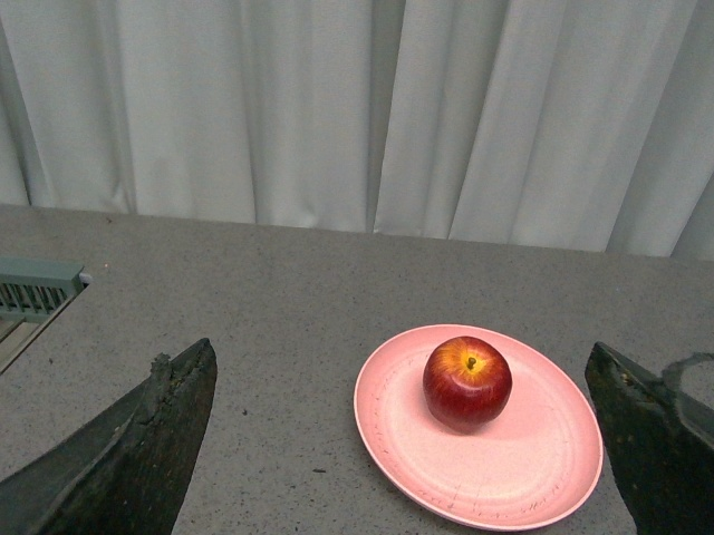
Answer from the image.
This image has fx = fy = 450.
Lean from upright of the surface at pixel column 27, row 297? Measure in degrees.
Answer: 2
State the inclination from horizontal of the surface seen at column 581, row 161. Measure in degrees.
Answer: 89
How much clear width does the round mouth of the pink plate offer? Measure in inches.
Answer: 8
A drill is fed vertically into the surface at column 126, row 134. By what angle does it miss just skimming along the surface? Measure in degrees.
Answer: 0
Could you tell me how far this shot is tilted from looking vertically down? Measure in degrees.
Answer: 58
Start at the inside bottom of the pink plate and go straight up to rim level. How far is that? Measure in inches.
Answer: 1
